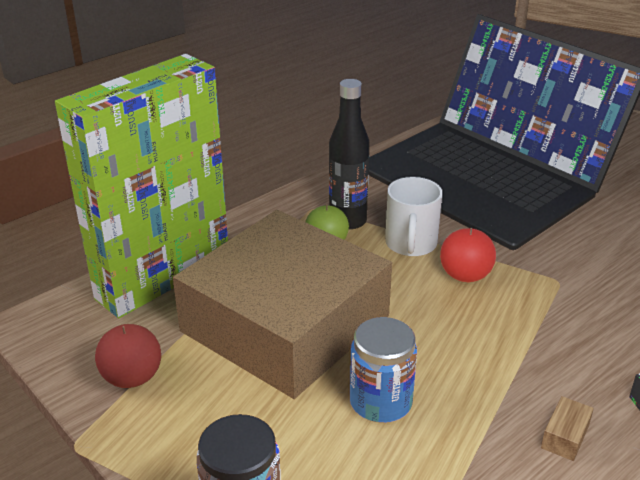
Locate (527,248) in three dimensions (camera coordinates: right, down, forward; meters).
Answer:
(0.310, 0.013, 1.272)

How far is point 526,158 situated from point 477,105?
138 mm

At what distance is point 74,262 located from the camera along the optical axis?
2500mm

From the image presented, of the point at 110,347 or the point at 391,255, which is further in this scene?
the point at 391,255

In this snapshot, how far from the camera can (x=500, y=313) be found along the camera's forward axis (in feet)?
3.772

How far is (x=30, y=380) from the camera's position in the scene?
1.048 metres

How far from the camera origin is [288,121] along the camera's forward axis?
127.00 inches

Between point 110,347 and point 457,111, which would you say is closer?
point 110,347

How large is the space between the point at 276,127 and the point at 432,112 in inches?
24.01

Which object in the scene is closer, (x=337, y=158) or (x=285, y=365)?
(x=285, y=365)

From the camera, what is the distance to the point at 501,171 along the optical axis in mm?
1431

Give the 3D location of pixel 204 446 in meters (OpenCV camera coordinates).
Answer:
(-0.108, 0.192, 0.792)

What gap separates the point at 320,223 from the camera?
1234mm

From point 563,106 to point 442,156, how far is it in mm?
216

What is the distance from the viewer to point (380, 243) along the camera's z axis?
1283 millimetres

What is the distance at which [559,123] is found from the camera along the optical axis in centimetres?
141.8

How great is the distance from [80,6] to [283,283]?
112.11 inches
